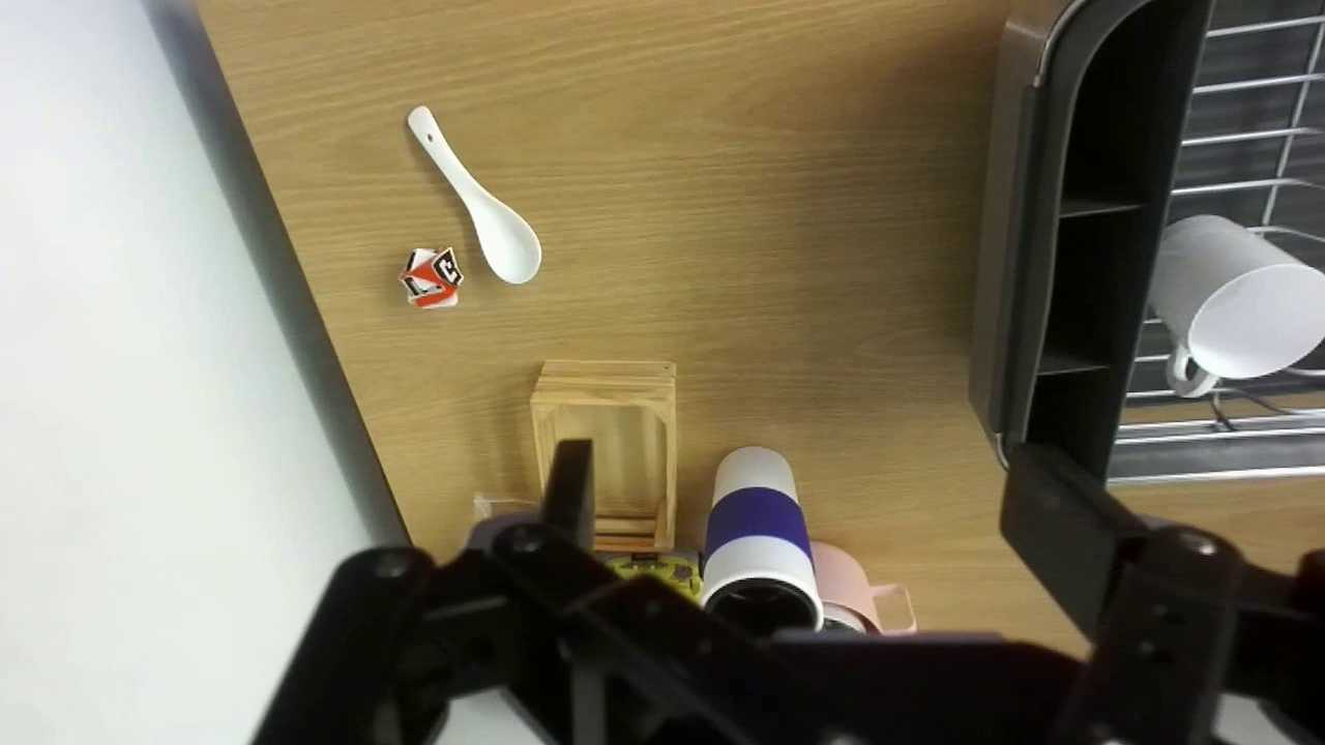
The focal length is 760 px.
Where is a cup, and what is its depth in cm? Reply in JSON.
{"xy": [1242, 300], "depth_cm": 42.5}
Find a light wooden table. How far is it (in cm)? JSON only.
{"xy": [775, 208], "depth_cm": 55.5}
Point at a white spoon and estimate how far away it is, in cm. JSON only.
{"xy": [482, 208], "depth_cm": 55.0}
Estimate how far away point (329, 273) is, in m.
0.60
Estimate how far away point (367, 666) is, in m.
0.09
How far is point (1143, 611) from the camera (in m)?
0.09
